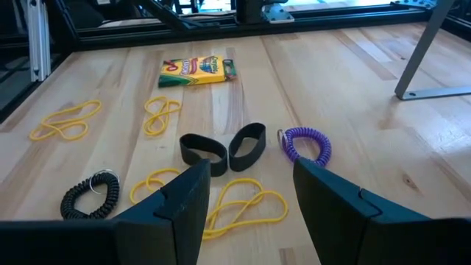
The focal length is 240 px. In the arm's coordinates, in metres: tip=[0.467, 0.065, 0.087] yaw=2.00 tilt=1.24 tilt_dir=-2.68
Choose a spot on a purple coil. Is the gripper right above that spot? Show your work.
Purple coil: at (305, 143)
Spot straight below the gripper: (263, 261)
Offset right in the image ≈ 0.055 m
Offset up in the image ≈ 0.113 m
Image right, in the arm's axes = (cos(yaw), sin(yaw)) = (cos(2.00), sin(2.00)) = (-0.416, 0.909)
Image up, in the arm's axes = (-sin(yaw), cos(yaw)) = (-0.909, -0.416)
Move = offset right × image right + offset up × image up = 0.055 × (-0.416, 0.909) + 0.113 × (-0.909, -0.416) = (-0.126, 0.003) m
Target = tip + move = (0.467, 0.065) + (-0.126, 0.003) = (0.341, 0.068) m
Distance to move = √((-0.126)² + 0.003²) = 0.126 m
Lined up (within 0.02 m)? 0.126 ≥ 0.02, so no
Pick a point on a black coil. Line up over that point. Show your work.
Black coil: at (87, 195)
Spot straight below the gripper: (263, 261)
Offset right in the image ≈ -0.153 m
Offset up in the image ≈ 0.057 m
Image right, in the arm's axes = (cos(yaw), sin(yaw)) = (cos(2.00), sin(2.00)) = (-0.416, 0.909)
Image up, in the arm's axes = (-sin(yaw), cos(yaw)) = (-0.909, -0.416)
Move = offset right × image right + offset up × image up = -0.153 × (-0.416, 0.909) + 0.057 × (-0.909, -0.416) = (0.012, -0.163) m
Target = tip + move = (0.467, 0.065) + (0.012, -0.163) = (0.479, -0.098) m
Distance to move = √(0.012² + (-0.163)²) = 0.163 m
Lined up already (within 0.02 m)? 0.163 ≥ 0.02, so no
